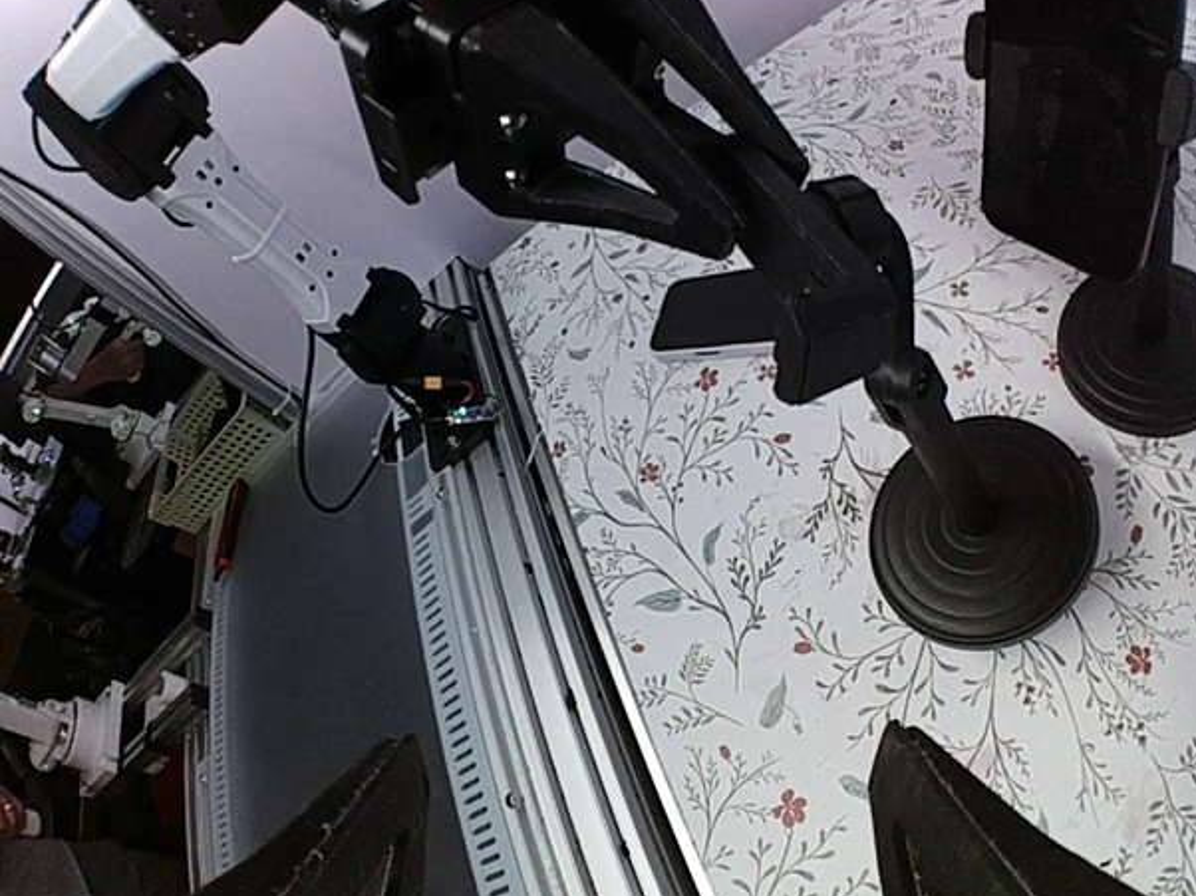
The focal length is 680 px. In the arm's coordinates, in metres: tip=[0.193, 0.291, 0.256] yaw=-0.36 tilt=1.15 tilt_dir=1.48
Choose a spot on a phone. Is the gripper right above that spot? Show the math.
Phone: at (718, 316)
Where the gripper would land: (922, 803)
Gap right in the image ≈ -0.071 m
Gap up in the image ≈ 0.337 m
Image right, in the arm's axes = (cos(yaw), sin(yaw)) = (cos(-0.36), sin(-0.36)) = (0.936, -0.352)
Image up, in the arm's axes = (-sin(yaw), cos(yaw)) = (0.352, 0.936)
Move = gap right × image right + gap up × image up = -0.071 × (0.936, -0.352) + 0.337 × (0.352, 0.936) = (0.052, 0.340) m
Target = tip + move = (0.193, 0.291) + (0.052, 0.340) = (0.245, 0.631) m
Distance to move = √(0.052² + 0.340²) = 0.344 m
Lined up (within 0.02 m)? 0.344 ≥ 0.02, so no
